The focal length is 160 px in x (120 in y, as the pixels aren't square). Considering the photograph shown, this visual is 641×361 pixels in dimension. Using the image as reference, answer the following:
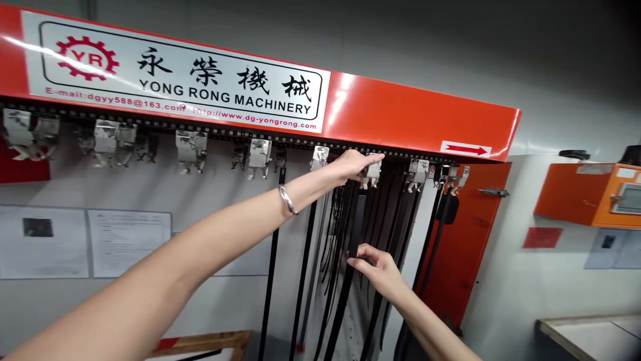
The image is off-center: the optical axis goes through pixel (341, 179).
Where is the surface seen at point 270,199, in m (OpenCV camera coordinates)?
(-0.087, 0.032, 0.196)

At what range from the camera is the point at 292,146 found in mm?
415

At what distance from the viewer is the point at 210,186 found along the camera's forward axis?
1.735 ft

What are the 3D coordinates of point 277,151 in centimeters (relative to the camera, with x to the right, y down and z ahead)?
(-16.8, -10.0, 42.6)

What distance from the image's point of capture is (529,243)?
0.817 metres

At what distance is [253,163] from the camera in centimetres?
26.3

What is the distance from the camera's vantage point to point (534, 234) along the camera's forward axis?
815mm

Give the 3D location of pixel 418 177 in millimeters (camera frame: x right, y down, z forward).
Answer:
(157, -5, 327)

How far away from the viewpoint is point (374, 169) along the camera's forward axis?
0.300m

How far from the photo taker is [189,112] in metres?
0.254

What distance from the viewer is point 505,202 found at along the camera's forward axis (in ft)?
2.750

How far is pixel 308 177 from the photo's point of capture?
218 mm

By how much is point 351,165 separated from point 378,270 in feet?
0.766
